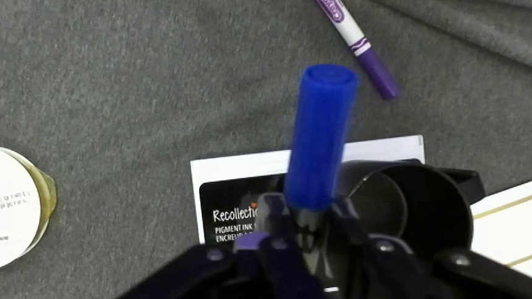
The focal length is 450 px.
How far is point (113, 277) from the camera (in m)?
0.38
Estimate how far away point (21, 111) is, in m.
0.37
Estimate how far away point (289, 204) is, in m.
0.16
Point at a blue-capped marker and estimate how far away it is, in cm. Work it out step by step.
Location: (319, 138)
Edges: (307, 209), (332, 64)
Span in pixels = √((332 − 307)² + (209 − 64)²) = 147 px
True span ≈ 5.1 cm
Distance from the camera = focal length × true span ÷ span in pixels = 450 × 5.1 ÷ 147 = 15.6 cm
